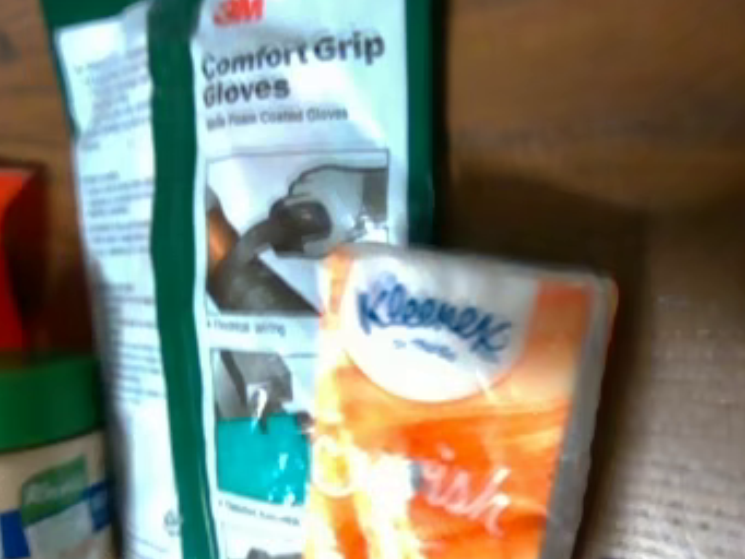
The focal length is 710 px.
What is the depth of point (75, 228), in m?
0.25
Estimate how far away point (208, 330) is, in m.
0.18
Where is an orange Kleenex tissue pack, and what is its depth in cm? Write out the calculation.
Position in the image: (462, 339)
Endpoints: (312, 433), (587, 472)
Span in pixels = √((587 - 312)² + (472 - 433)²) = 278 px
Actual span ≈ 5.3 cm
Distance = focal length × actual span / span in pixels = 710 × 5.3 / 278 = 13.5 cm
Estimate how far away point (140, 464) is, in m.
0.23
